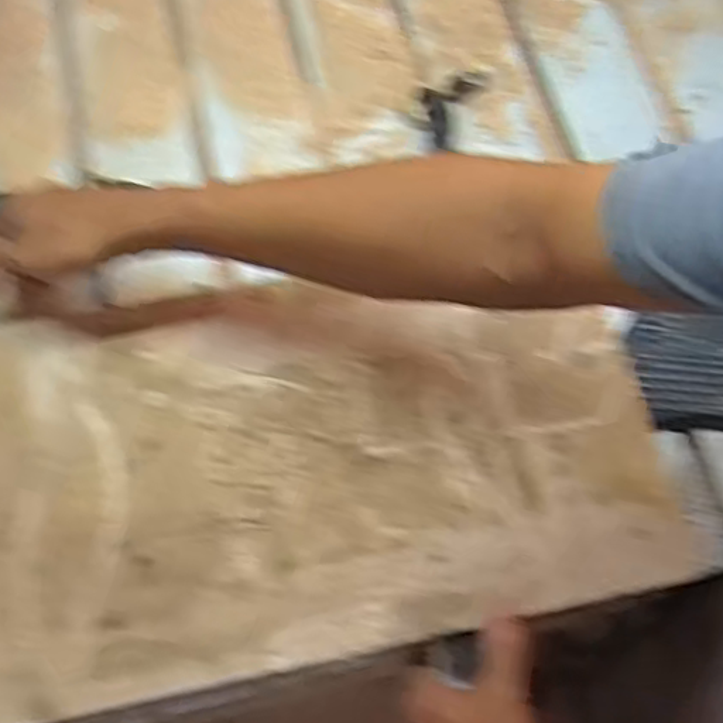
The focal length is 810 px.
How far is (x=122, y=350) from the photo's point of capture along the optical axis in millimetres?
565

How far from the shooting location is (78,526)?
0.528 meters

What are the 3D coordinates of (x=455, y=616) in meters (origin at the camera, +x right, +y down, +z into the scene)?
(0.059, 0.160, 0.522)

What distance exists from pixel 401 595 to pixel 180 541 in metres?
0.146

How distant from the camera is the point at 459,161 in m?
0.432

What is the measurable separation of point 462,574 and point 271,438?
0.153 metres

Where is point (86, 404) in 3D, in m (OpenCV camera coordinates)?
(-0.189, 0.030, 0.552)

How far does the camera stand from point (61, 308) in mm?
585

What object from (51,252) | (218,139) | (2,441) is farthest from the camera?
(218,139)

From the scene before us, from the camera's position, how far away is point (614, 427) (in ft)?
1.873

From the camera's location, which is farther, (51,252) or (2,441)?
(2,441)

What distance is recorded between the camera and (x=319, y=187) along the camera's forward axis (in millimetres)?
458

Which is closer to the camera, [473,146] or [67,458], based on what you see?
[67,458]

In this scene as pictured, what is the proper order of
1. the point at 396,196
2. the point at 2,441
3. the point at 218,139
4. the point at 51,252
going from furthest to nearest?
the point at 218,139 → the point at 2,441 → the point at 51,252 → the point at 396,196

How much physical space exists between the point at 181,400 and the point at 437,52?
0.399m

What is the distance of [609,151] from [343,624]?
45.6cm

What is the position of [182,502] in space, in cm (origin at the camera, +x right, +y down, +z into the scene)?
(-11.8, 9.2, 53.6)

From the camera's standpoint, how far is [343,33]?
0.725 meters

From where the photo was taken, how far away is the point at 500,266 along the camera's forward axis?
425mm

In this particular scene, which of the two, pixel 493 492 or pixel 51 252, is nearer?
pixel 51 252

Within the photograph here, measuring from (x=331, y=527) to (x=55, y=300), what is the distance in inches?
10.24

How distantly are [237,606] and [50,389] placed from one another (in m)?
0.196

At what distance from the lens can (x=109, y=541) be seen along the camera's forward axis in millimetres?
521
